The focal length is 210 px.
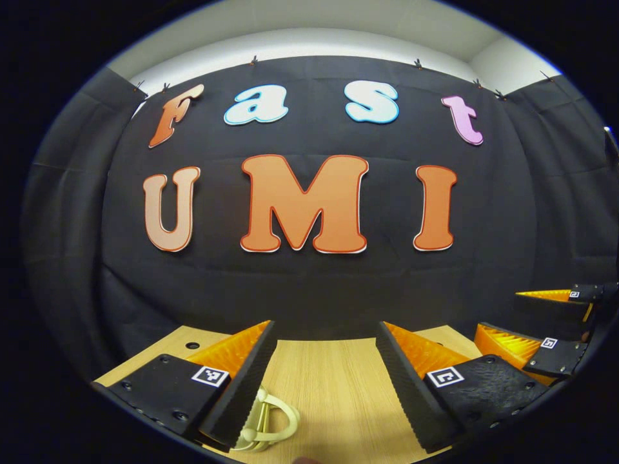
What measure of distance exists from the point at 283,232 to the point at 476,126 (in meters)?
0.99

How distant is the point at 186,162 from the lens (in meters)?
0.59

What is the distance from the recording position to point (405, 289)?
2.121 ft

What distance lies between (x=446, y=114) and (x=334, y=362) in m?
1.20

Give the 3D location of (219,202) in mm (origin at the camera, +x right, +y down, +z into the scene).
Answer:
(-280, -105, 592)

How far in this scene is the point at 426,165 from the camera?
1.967 feet

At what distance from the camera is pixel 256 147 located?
57.6 centimetres

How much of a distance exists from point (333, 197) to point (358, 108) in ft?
1.24

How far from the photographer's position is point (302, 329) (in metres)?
0.65

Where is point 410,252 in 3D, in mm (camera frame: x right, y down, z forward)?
(338, 80, 632)

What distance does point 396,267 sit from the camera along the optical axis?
635mm

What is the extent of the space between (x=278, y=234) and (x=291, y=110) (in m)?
0.46

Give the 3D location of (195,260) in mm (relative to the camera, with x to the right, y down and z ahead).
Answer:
(-388, 107, 619)

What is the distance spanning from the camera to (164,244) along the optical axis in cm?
61.6

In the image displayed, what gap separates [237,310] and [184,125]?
0.81m

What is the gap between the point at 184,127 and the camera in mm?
589

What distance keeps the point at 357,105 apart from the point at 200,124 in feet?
1.85

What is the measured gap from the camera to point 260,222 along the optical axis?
59.5cm
